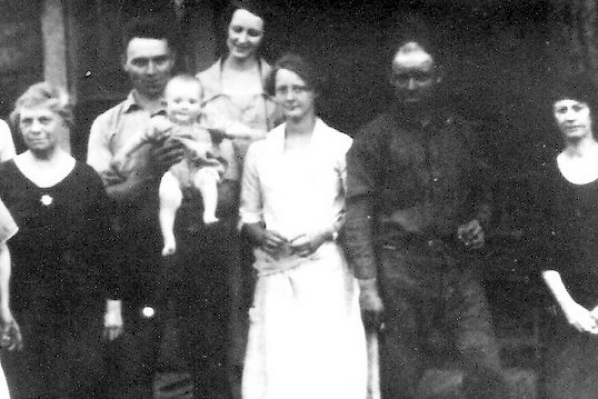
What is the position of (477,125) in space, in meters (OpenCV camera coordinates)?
(0.73, -0.30, 4.69)

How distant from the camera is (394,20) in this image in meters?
4.69

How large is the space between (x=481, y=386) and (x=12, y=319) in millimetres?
1905

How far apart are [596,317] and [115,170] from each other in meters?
2.03

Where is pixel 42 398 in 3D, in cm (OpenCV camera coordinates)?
(-101, 78, 440)

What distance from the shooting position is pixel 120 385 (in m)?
4.49

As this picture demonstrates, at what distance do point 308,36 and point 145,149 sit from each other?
0.82 meters

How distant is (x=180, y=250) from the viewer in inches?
179

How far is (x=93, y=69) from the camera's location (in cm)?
461

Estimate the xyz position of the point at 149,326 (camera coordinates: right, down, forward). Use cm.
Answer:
(-60, 51, 453)

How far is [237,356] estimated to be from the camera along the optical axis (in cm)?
460

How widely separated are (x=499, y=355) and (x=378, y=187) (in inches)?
33.8

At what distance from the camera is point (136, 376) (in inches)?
178

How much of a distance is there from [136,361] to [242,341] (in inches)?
17.3

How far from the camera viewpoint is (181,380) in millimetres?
4555

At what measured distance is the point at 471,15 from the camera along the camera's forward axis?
4760 millimetres

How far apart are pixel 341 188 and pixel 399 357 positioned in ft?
2.34

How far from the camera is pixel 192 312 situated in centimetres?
459
